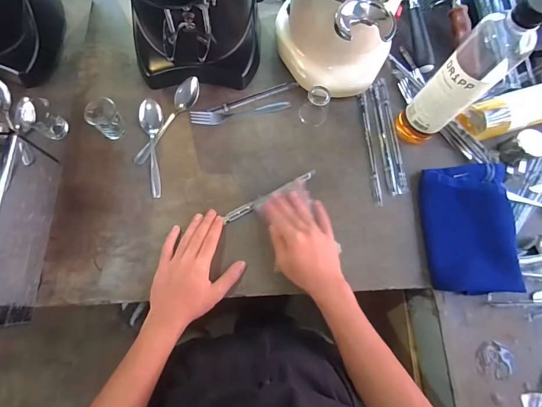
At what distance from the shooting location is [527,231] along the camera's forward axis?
1.804 ft

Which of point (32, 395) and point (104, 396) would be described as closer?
point (104, 396)

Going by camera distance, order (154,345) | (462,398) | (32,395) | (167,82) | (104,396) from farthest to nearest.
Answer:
1. (32,395)
2. (167,82)
3. (462,398)
4. (154,345)
5. (104,396)

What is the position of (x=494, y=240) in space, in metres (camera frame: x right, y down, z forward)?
(0.330, 0.052, 0.508)

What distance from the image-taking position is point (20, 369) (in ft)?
3.999

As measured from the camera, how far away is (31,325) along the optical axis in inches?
48.27

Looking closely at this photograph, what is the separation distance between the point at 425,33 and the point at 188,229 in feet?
1.798

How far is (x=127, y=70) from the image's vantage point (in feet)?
1.926

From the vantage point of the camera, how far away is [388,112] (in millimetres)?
584

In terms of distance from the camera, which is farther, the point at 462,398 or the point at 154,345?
the point at 462,398

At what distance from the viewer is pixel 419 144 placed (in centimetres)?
57.2

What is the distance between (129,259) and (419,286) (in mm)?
436

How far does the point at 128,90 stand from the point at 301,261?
0.417 m

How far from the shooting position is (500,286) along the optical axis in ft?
1.647

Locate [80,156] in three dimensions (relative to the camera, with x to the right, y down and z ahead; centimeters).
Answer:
(-31.0, -7.9, 53.5)

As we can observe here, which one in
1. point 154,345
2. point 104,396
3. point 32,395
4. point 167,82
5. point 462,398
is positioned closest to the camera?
point 104,396

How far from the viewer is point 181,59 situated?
537 mm

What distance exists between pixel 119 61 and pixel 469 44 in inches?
22.08

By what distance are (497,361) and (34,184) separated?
0.675m

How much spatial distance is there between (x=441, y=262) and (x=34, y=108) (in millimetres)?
676

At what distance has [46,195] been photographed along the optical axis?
43.7 cm

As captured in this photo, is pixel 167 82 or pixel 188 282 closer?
pixel 188 282

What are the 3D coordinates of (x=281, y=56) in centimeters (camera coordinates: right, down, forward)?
(1.8, -27.1, 58.7)
